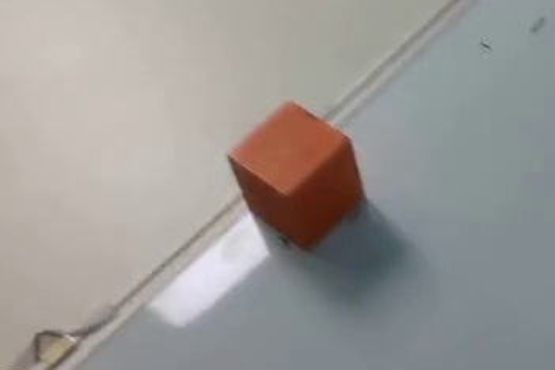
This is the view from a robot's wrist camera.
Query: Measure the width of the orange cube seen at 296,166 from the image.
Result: ~6.9 cm
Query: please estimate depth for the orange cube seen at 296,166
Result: ~50.8 cm
